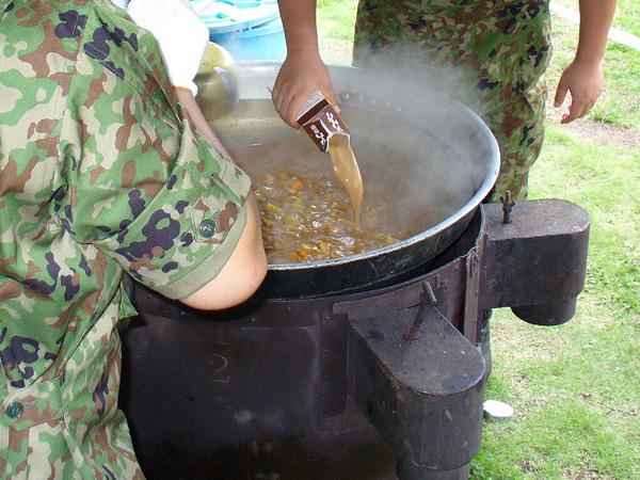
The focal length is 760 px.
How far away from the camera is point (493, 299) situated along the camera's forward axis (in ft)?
8.21

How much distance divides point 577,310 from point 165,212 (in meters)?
3.34

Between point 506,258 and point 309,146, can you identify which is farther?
point 309,146

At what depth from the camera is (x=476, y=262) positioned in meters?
2.24

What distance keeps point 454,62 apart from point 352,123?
55 cm

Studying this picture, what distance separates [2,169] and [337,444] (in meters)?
1.43

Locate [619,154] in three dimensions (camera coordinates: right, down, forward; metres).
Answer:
(2.16, -0.62, 5.48)

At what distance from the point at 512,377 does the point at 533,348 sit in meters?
0.26

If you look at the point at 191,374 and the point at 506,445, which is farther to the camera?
the point at 506,445

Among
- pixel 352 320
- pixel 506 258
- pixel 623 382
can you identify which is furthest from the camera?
pixel 623 382

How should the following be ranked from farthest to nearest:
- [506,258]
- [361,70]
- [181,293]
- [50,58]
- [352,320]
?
[361,70] > [506,258] > [352,320] > [181,293] > [50,58]

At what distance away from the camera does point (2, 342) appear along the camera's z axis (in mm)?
1271

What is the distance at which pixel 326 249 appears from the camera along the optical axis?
250cm

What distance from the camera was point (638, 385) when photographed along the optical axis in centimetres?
357

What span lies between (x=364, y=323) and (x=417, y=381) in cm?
24

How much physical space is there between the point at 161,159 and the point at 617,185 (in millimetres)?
4560

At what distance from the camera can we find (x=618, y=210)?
4.86 m

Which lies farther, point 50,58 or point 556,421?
point 556,421

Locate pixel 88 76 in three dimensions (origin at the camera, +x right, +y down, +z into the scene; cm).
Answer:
(-32, -23, 105)

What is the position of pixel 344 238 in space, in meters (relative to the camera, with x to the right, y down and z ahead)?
(0.08, -0.01, 2.59)

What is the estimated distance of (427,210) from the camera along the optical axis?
2.72 meters

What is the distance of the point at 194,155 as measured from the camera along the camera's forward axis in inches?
46.6

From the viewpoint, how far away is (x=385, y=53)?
3.30 meters
